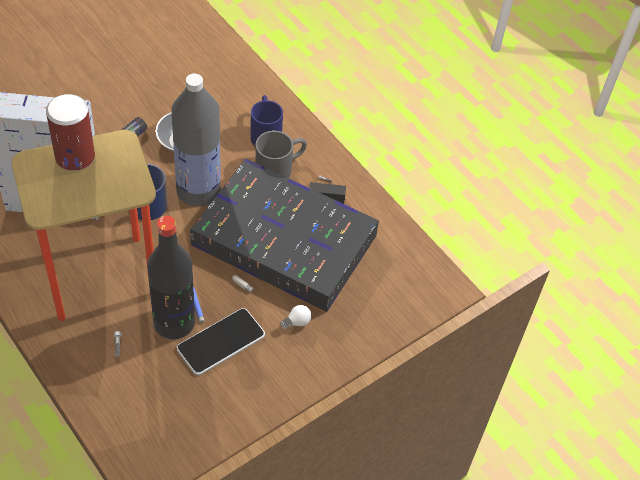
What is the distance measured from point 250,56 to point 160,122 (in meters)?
0.29

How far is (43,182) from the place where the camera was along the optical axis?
1842mm

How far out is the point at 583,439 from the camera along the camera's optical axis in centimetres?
268.2

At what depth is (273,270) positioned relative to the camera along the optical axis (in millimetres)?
2069

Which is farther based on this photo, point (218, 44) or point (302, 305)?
point (218, 44)

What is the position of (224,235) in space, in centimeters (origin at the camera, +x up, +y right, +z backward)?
(0.8, -18.0, -210.7)

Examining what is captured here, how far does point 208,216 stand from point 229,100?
14.00 inches

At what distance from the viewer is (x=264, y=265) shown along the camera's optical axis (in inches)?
81.60

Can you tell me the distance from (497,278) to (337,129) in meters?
0.65

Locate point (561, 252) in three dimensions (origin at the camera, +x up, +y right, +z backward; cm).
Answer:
(-3.4, 64.9, -300.7)

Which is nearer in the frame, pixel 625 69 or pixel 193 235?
pixel 193 235

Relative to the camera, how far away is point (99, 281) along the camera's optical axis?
2.09 meters

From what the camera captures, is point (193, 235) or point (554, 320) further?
point (554, 320)

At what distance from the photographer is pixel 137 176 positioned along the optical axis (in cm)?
186.2

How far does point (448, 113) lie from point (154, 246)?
4.543ft

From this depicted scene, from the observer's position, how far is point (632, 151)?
3.24 m

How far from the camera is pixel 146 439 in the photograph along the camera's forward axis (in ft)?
6.26

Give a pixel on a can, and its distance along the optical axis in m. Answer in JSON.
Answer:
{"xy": [70, 132], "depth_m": 1.779}
